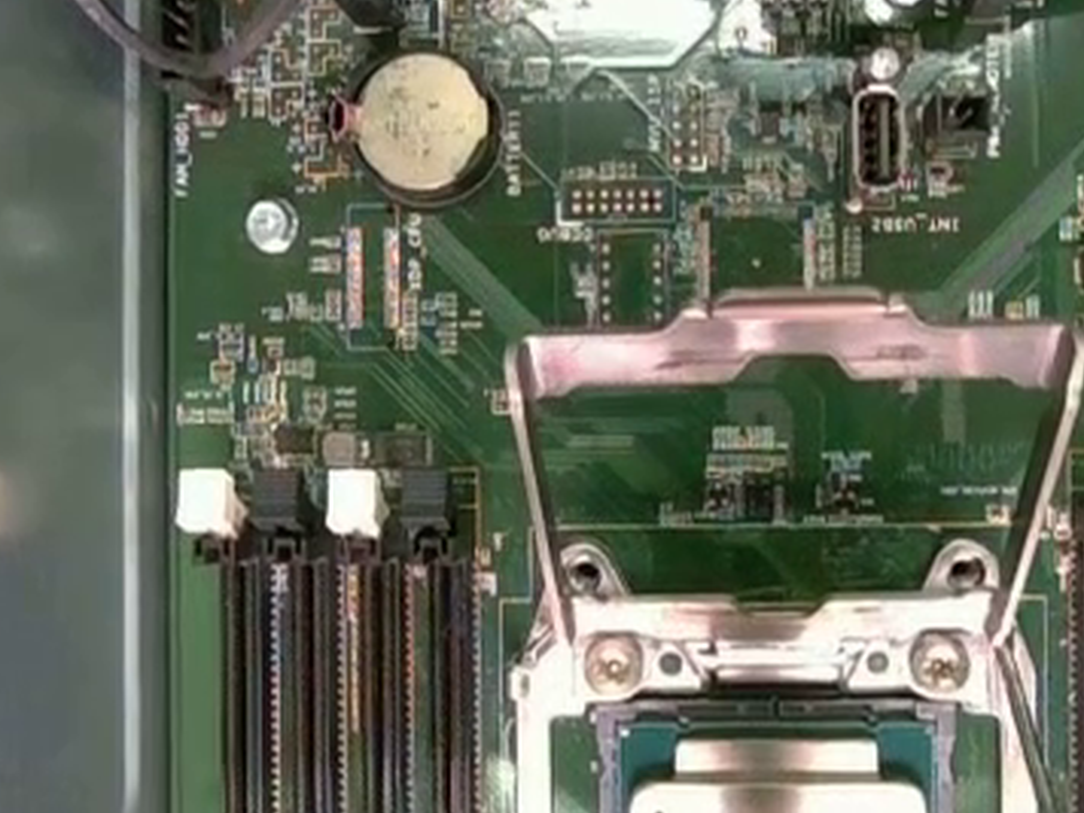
What depth does the camera see the coin battery at, in m?
0.174 m

What's the minimum gripper opening that fits around the coin battery, in m?
0.024 m

In three-dimensional space, how far apart are the coin battery at (418,126) and the cpu cover at (790,348), in m?
0.076 m

Work out how far the cpu cover is from the camera's viewpoint. [m]
0.126 m

